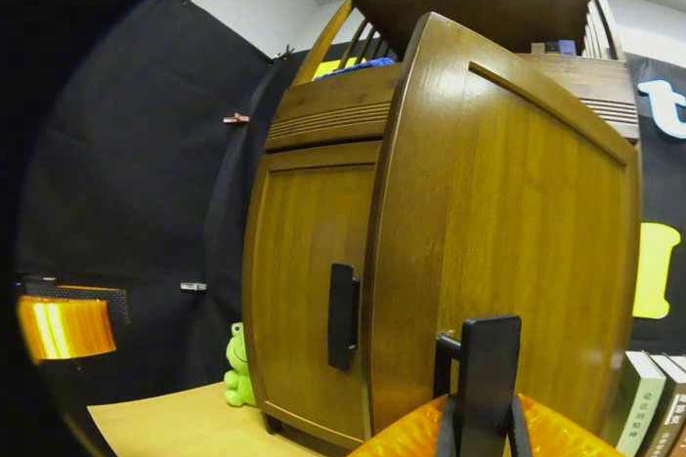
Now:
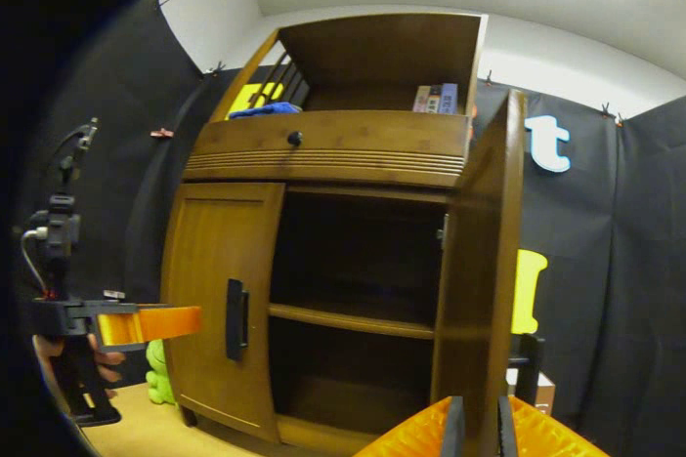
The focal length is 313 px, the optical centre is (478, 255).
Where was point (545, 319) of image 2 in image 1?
[678, 302]
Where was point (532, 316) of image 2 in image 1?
[663, 298]
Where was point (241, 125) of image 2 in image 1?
[334, 83]
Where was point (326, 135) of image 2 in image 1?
hidden
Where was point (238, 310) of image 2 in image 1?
[346, 302]
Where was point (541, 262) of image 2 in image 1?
[674, 237]
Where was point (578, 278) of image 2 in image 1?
out of view
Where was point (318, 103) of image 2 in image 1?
hidden
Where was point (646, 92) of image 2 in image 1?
out of view
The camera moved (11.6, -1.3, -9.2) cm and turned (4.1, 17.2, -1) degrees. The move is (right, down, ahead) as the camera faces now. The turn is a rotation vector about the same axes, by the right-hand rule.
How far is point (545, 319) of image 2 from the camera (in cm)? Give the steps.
In image 1: (678, 302)
Lens distortion: too large to triangulate
Depth ~ 104.2 cm
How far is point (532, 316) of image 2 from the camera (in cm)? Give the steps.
In image 1: (663, 298)
Lens distortion: too large to triangulate
Depth ~ 103.6 cm
